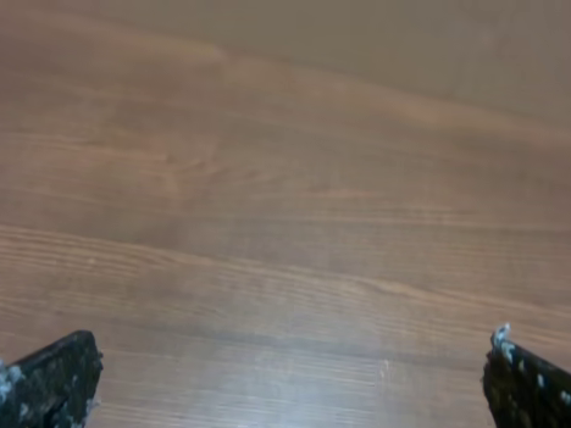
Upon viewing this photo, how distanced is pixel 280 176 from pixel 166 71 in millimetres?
229

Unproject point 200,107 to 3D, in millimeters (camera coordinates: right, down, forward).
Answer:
(-107, -134, 503)

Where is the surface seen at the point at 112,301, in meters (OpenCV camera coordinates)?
(-0.140, 0.071, 0.324)

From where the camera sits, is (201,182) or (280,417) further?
(201,182)

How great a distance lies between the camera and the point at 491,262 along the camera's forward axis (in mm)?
437

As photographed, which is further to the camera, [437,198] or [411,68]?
[411,68]

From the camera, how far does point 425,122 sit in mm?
588

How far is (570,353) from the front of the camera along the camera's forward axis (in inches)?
15.05

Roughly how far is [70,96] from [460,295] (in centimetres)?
48.8

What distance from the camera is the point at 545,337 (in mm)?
389

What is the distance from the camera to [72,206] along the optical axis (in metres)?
0.37

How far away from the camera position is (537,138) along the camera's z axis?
2.065 ft

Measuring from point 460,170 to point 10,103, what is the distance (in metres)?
0.55

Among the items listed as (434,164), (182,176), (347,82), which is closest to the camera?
(182,176)

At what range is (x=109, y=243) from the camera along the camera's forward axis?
1.173 feet

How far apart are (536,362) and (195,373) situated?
0.890ft

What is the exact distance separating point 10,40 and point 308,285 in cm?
48.8

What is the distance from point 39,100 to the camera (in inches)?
17.86

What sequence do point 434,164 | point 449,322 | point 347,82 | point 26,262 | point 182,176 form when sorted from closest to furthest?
point 26,262 < point 449,322 < point 182,176 < point 434,164 < point 347,82

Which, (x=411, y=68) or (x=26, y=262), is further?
(x=411, y=68)

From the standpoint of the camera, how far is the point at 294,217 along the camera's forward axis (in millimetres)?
420

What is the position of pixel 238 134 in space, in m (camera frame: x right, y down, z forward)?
(-0.057, -0.097, 0.486)

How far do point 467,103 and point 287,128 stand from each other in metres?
0.34
